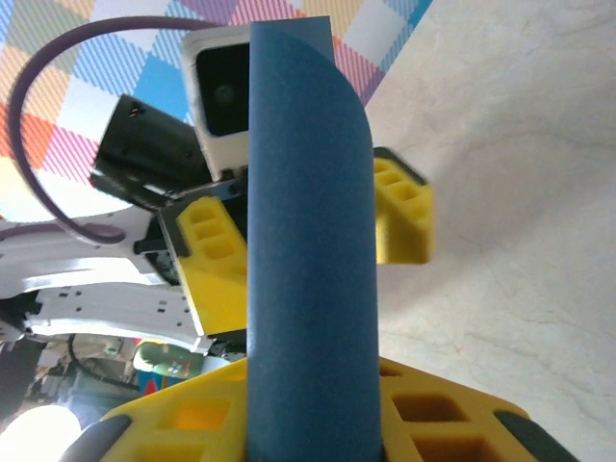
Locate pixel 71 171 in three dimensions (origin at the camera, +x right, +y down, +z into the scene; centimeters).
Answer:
(-37.3, -9.7, 60.3)

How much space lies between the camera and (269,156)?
61 millimetres

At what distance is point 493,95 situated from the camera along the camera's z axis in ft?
1.38

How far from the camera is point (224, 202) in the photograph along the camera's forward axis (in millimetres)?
204

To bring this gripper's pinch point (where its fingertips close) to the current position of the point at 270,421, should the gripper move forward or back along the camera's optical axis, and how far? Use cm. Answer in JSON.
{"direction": "back", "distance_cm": 4.0}

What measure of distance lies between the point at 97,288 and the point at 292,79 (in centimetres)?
42.0

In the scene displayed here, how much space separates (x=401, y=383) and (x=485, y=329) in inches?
11.85

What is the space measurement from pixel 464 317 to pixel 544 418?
0.10 meters

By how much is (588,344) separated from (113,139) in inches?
13.75

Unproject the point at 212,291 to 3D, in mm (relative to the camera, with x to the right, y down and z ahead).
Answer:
(-34, 22, 140)

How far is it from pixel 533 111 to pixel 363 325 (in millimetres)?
403

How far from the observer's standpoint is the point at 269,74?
6.5 cm

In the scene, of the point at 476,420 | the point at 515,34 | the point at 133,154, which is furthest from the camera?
the point at 515,34

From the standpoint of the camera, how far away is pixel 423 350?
379 mm

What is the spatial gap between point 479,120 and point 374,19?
1.114 feet

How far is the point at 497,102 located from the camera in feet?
1.35

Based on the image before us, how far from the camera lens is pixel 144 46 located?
1.889 ft

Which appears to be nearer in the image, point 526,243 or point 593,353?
point 593,353

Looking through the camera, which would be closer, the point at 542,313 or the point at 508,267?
the point at 542,313

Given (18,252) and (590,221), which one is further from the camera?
(18,252)

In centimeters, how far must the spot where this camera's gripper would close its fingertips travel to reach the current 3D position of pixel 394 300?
36.3

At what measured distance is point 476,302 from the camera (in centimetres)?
35.0

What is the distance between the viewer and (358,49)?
669 millimetres

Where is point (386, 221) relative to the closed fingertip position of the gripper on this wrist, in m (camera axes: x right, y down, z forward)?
(0.037, -0.040, 0.083)

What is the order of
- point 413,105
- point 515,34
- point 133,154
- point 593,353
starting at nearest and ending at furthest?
point 133,154, point 593,353, point 515,34, point 413,105

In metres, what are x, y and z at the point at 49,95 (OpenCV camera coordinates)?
(-0.370, -0.199, 0.545)

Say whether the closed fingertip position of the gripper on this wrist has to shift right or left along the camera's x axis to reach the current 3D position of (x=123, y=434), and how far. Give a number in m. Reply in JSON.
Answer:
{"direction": "left", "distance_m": 0.030}
